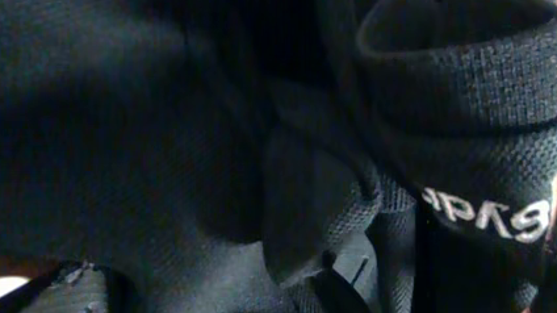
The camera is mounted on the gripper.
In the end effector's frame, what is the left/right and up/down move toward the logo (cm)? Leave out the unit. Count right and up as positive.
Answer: 4.1, 1.4
